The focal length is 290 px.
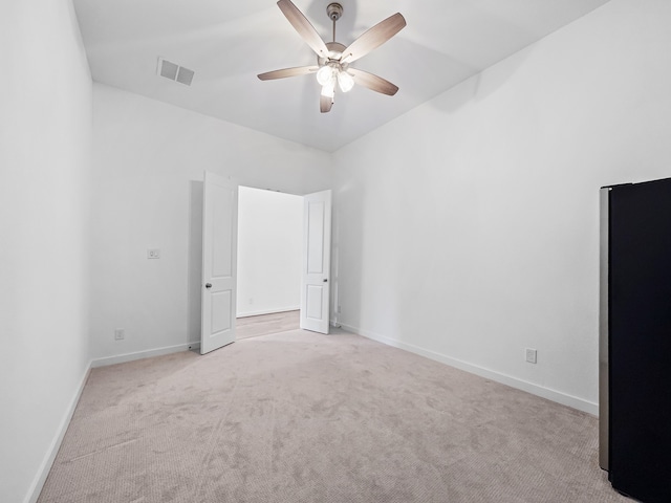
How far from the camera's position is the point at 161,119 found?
3590 millimetres

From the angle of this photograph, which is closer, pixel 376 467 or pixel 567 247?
pixel 376 467

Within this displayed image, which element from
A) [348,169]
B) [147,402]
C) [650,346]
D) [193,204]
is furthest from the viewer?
[348,169]

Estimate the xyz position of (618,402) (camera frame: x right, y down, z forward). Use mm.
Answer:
(1490, 799, 1540)

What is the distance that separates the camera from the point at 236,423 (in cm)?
211

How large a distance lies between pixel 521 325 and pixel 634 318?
1240 mm

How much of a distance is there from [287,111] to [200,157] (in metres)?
1.31

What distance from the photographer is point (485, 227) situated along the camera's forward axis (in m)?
2.99

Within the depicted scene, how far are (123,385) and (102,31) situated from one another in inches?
123

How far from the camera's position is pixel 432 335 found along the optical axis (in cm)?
346

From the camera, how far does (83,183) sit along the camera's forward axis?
8.87ft

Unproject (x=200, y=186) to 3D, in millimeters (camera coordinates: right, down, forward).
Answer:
(-1777, -864, 3854)

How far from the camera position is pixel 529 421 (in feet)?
7.09

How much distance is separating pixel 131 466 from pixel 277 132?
4.13 m

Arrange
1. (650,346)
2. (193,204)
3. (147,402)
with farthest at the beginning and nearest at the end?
(193,204), (147,402), (650,346)

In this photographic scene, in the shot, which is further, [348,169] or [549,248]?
[348,169]

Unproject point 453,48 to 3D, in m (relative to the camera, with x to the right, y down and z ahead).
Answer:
(1.08, -1.86, 2.68)

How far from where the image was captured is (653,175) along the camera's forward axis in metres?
2.02

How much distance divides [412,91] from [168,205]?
3242 millimetres

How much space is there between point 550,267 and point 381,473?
212 centimetres

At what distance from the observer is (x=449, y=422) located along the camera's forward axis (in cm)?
214

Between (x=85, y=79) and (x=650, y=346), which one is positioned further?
(x=85, y=79)

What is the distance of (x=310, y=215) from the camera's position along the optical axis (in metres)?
4.87
